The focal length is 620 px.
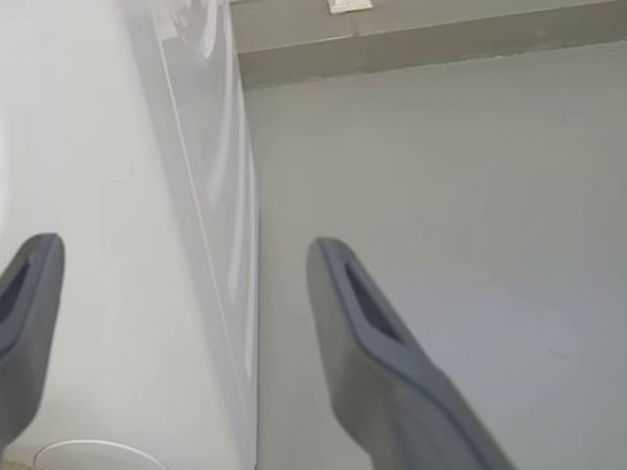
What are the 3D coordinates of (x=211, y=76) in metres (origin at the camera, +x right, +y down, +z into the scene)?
(-0.071, -0.114, 0.434)

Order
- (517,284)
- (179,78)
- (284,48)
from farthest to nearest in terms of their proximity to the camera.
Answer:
(284,48) → (517,284) → (179,78)

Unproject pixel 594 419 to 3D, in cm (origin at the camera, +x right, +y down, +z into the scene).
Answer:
(21.5, 14.1, 55.9)

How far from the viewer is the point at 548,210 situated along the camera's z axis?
73.9 centimetres

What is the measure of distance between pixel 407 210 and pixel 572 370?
0.799ft

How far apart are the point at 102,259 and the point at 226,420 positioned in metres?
0.158

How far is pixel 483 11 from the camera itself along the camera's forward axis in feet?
3.108

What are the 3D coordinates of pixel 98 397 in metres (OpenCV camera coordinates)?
(-0.137, 0.107, 0.395)

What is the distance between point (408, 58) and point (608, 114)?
0.902ft

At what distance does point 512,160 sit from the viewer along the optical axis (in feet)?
2.650

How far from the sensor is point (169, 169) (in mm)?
286

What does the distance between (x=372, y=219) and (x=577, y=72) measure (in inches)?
15.94

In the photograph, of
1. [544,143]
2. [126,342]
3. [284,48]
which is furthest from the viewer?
[284,48]

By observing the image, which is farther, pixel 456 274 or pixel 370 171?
pixel 370 171

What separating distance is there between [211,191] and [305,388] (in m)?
0.262

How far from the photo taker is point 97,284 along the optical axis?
32.5 cm

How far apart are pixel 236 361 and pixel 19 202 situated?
0.661 feet

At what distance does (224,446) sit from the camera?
17.27 inches

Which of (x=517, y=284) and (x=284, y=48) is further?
(x=284, y=48)

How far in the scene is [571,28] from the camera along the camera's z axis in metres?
0.954

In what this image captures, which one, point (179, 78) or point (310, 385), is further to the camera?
point (310, 385)

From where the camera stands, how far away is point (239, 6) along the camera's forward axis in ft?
3.378

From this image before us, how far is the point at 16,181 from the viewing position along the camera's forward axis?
274mm
